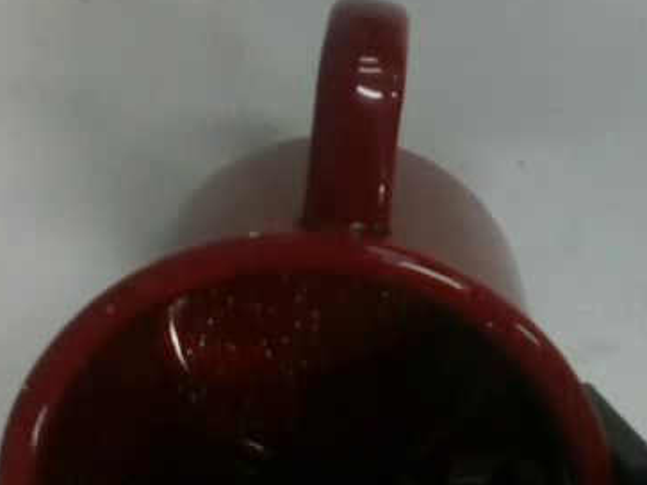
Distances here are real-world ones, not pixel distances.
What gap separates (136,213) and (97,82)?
0.036 m

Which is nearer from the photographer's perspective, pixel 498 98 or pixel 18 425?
pixel 18 425

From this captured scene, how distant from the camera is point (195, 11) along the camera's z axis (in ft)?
0.932

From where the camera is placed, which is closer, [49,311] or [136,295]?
[136,295]

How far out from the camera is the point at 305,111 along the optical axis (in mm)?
286

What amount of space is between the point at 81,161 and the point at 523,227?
121 mm

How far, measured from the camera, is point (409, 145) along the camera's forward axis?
11.19 inches

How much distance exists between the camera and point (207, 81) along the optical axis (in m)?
0.288

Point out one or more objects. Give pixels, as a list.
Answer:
- mug (309,443)

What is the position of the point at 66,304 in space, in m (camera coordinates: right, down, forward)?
(-0.072, 0.017, 0.310)

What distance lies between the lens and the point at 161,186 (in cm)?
29.7

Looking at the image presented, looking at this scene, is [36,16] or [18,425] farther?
[36,16]

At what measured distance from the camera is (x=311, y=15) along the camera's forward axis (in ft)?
0.918

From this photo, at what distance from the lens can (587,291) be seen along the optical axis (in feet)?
0.943

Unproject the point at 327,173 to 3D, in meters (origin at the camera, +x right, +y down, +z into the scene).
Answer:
(0.000, -0.009, 0.137)

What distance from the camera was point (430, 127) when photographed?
282 millimetres

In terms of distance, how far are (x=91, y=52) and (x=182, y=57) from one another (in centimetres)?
2.5
